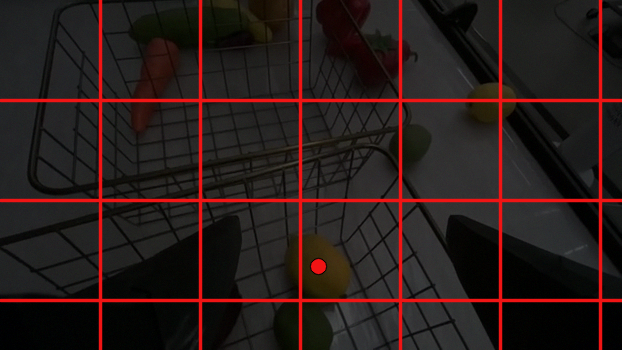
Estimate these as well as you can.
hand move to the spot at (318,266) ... Left: 8 millimeters / down: 102 millimeters / forward: 118 millimeters.
